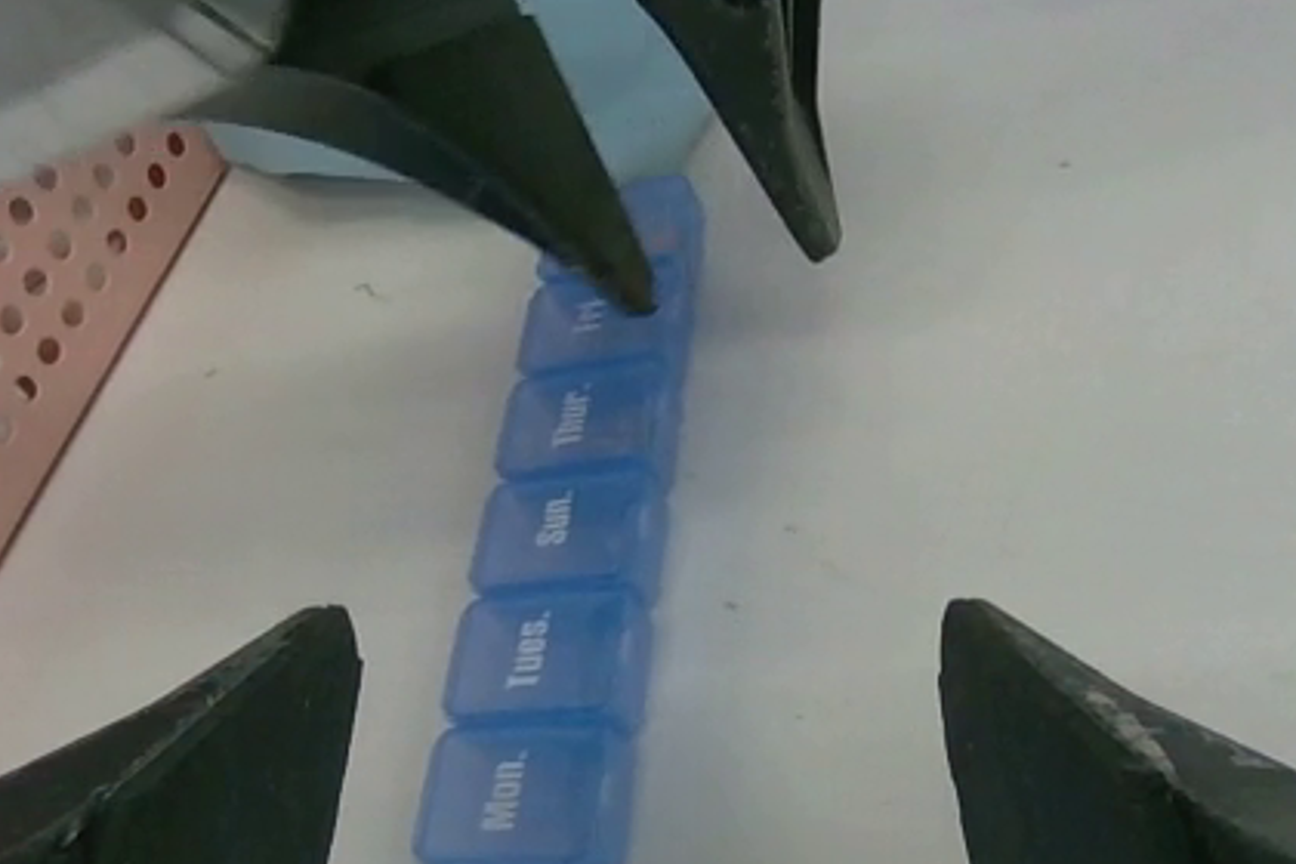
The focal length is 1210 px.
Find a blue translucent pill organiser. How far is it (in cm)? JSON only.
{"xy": [532, 766], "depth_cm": 22.2}
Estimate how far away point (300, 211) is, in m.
0.40
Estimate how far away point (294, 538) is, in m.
0.32
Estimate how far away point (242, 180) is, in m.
0.43
